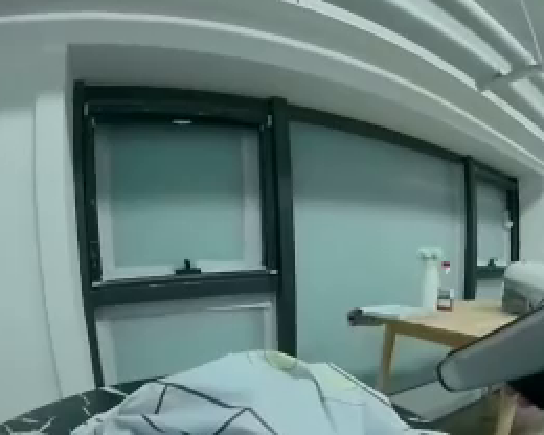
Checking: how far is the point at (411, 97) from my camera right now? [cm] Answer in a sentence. In this image, the depth of the point at (411, 97) is roughly 171.0 cm.
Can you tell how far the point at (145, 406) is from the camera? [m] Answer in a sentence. The camera sees the point at (145, 406) at a depth of 0.171 m.
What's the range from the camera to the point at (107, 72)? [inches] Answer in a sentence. Seen from the camera, the point at (107, 72) lies at a depth of 47.0 in.
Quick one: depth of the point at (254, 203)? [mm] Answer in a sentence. The point at (254, 203) has a depth from the camera of 1569 mm.
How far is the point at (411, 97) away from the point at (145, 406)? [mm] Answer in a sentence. The distance from the point at (411, 97) to the point at (145, 406) is 1908 mm.
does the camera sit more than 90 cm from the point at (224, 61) yes
